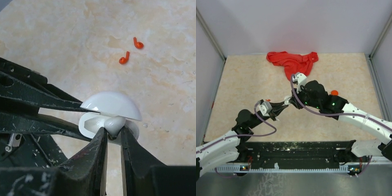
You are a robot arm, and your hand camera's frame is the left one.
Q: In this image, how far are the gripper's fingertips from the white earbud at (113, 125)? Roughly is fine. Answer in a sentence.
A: From the fingertips, the distance to the white earbud at (113, 125) comes to 1 cm.
